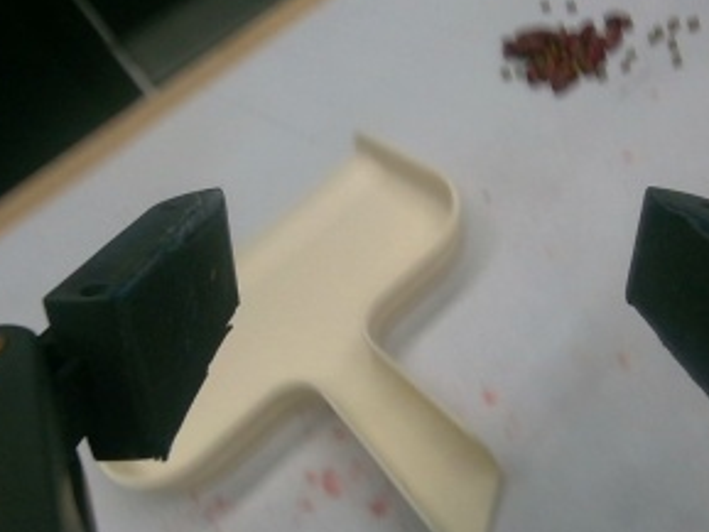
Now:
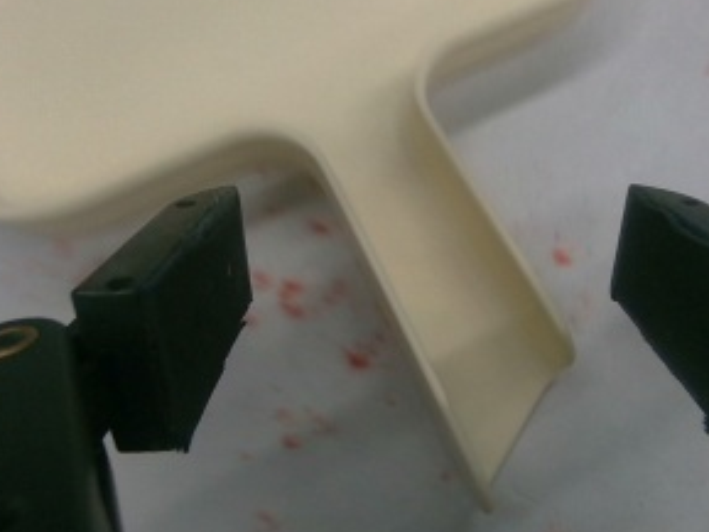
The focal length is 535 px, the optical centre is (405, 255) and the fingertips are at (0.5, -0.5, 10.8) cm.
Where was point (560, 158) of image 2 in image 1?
[472, 339]
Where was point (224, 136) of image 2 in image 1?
[270, 392]
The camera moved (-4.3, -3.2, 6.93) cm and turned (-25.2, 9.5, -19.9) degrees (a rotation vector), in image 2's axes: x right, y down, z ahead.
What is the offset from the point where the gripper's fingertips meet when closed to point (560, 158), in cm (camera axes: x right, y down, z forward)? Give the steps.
Same point in image 1: (472, 339)
Lens distortion: small
Corrected for the turn = (472, 339) rotated by (25.2, -9.5, 19.9) degrees = (392, 106)
Disparity in x = 392 - 560 = -168 px
Pixels from centre = 392 - 405 = -13 px
Depth = (focal length × move right - pixels from centre × move ahead) / disparity = (535 × (-4.3) - (-13) × 6.93) / (-168) = (-2300.5 - (-90.09)) / (-168) = -2210.41 / (-168) = 13.2 cm
Right of the camera = (x - centre x) × depth / focal length = (560 - 405) × 13.2 / 535 = 3.8 cm
Down from the camera = (y - centre y) × depth / focal length = (158 - 255) × 13.2 / 535 = -2.4 cm
Offset = (right, down, depth) - fingertips = (3.8, -2.4, 13.2) - (0.5, -0.5, 10.8) = (3.3, -1.9, 2.4) cm
Would the fingertips close on that exact spot? no
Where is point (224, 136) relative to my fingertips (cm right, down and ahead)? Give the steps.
Same point in image 1: (270, 392)
Lens distortion: small
Corrected for the turn = (270, 392) rotated by (25.2, -9.5, 19.9) degrees = (170, 83)
Disparity in x = 170 - 224 = -54 px
Pixels from centre = 170 - 405 = -235 px
Depth = (focal length × move right - pixels from centre × move ahead) / disparity = (535 × (-4.3) - (-235) × 6.93) / (-54) = (-2300.5 - (-1628.55)) / (-54) = -671.95 / (-54) = 12.4 cm
Right of the camera = (x - centre x) × depth / focal length = (224 - 405) × 12.4 / 535 = -4.2 cm
Down from the camera = (y - centre y) × depth / focal length = (136 - 255) × 12.4 / 535 = -2.8 cm
Offset = (right, down, depth) - fingertips = (-4.2, -2.8, 12.4) - (0.5, -0.5, 10.8) = (-4.7, -2.3, 1.6) cm
Would the fingertips close on that exact spot? no
